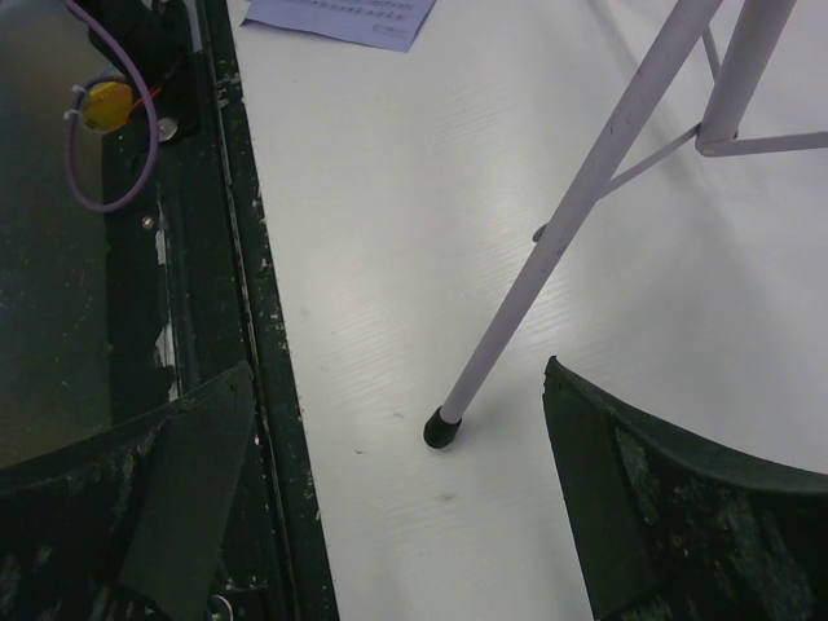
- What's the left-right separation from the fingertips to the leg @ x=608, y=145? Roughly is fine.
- Right 8cm.
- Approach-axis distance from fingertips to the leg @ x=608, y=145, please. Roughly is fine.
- 10cm.
